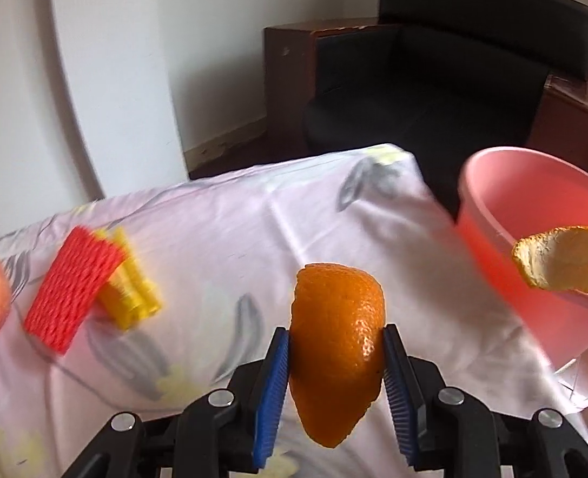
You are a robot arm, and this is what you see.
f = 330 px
[request] Work out how far pixel <74, 269> is from the camera's viewpoint. Report lengths in inches.
[reply] about 7.5 in
[request] How far from pixel <502, 322> is pixel <454, 178>? Report lengths in inches.
[reply] about 19.8 in
[request] Which is farther from the spot the photo was taken from, pixel <422, 387> or pixel <476, 7>?
[reply] pixel <476, 7>
[request] Which is closer to where the photo was taken from, pixel <454, 178> or pixel <110, 384>?
[reply] pixel <110, 384>
